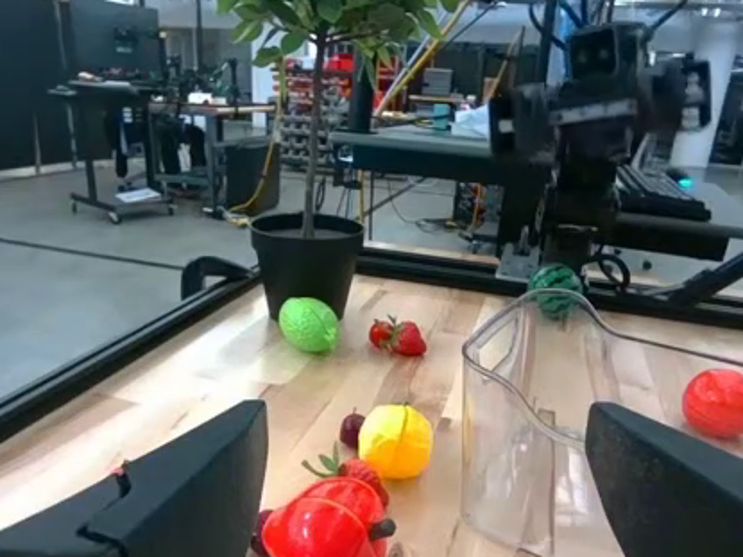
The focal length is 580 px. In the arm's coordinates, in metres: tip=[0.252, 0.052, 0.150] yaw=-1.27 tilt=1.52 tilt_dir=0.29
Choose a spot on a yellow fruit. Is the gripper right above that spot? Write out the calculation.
Yellow fruit: pixel (394, 452)
Spot straight below the gripper: below the image
Error right in the image: about 0.010 m
Error up in the image: about 0.217 m
Image right, in the arm's axes = (cos(yaw), sin(yaw)) = (cos(-1.27), sin(-1.27)) = (0.296, -0.955)
Image up, in the arm's axes = (-sin(yaw), cos(yaw)) = (0.955, 0.296)
Move = error right * image right + error up * image up = 0.010 * (0.296, -0.955) + 0.217 * (0.955, 0.296) = (0.210, 0.055) m
Goal = tip + move = (0.252, 0.052) + (0.210, 0.055) = (0.462, 0.107) m
Length of the move = sqrt(0.210^2 + 0.055^2) = 0.217 m
Lined up (within 0.02 m)? 0.217 >= 0.02, so no
